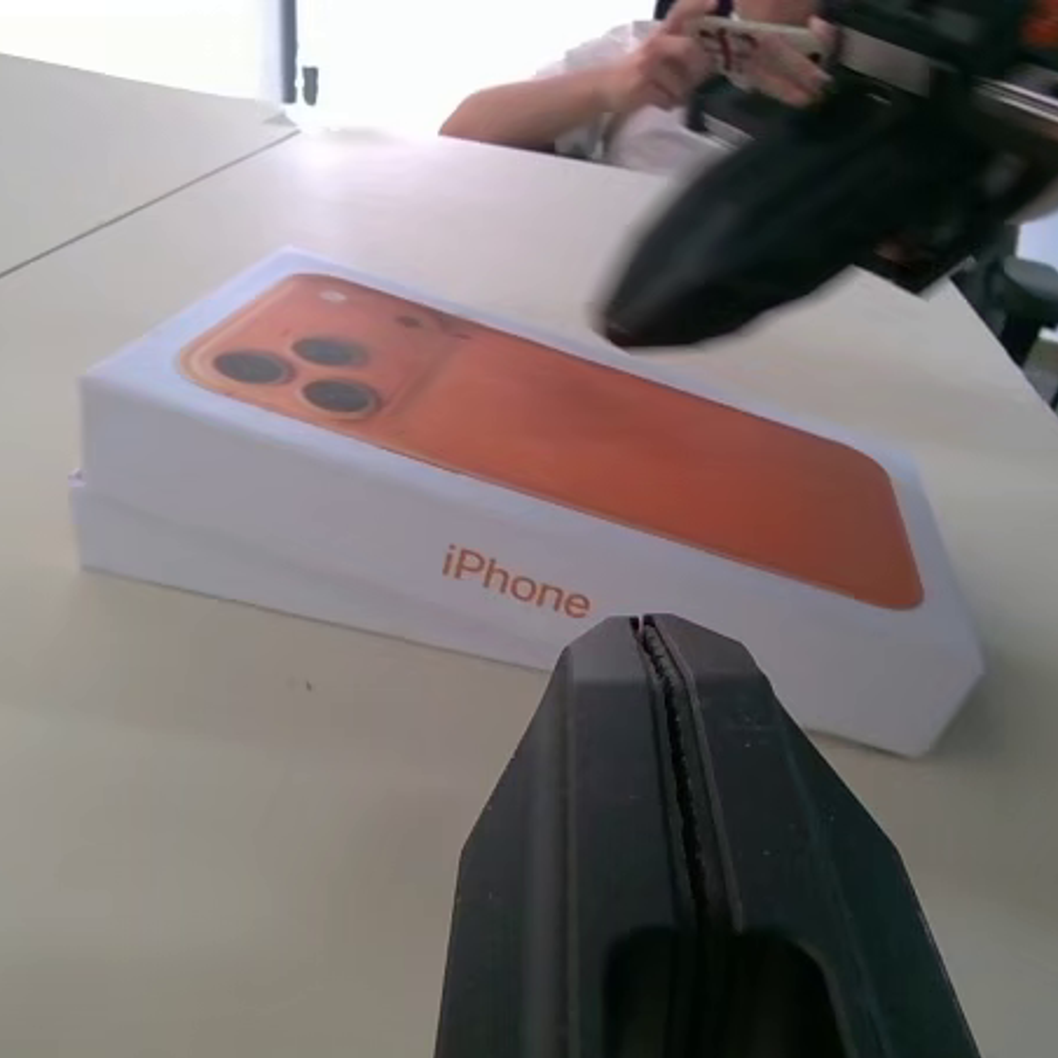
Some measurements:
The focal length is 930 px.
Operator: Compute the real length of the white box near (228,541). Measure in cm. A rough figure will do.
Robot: 18cm
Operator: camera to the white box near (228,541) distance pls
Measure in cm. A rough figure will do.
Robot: 19cm
